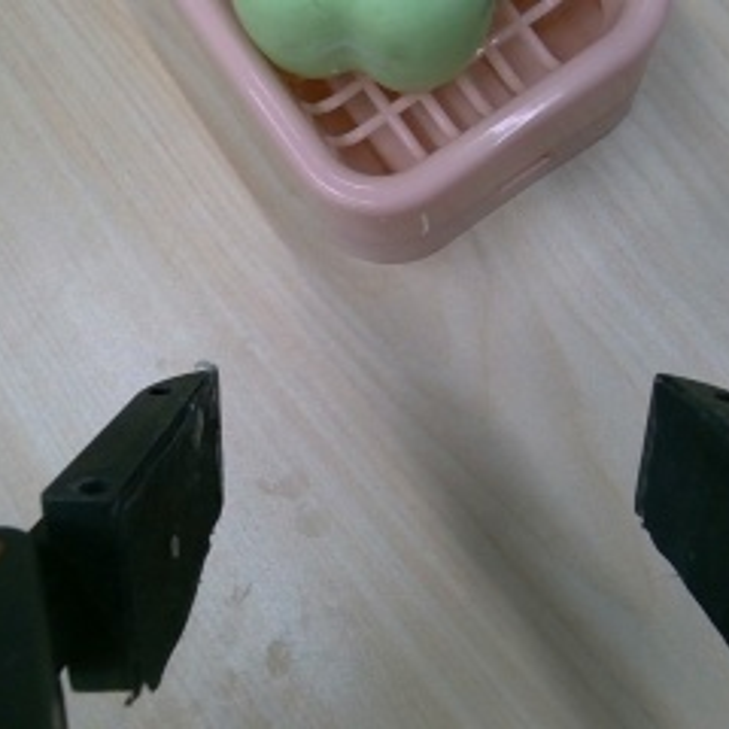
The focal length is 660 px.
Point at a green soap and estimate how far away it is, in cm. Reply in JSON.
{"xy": [369, 34], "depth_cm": 12.1}
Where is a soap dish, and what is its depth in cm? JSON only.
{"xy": [454, 144], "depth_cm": 12.8}
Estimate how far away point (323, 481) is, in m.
0.158
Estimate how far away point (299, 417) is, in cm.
16.0
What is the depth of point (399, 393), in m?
0.158
